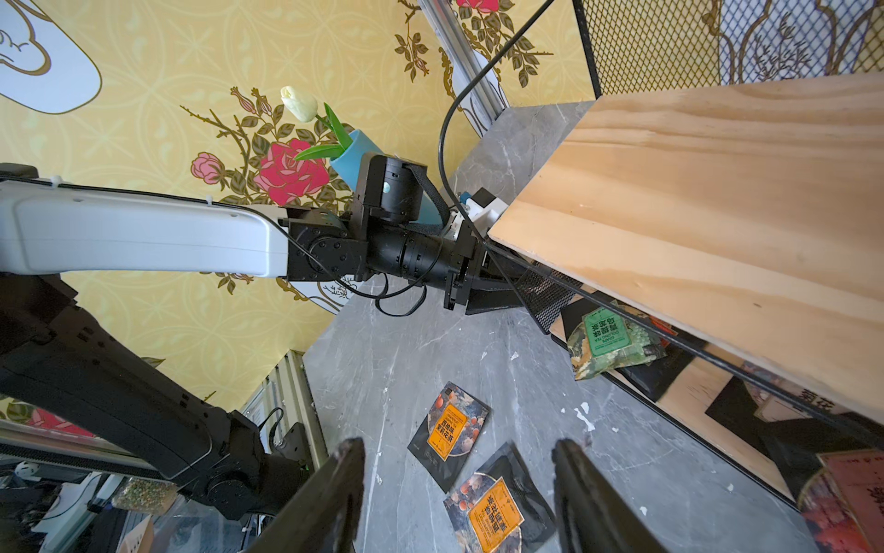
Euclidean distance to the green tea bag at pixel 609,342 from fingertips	24.5 centimetres
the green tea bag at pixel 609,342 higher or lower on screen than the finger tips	higher
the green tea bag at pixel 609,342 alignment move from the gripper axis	right by 14.5 centimetres / down by 9.2 centimetres
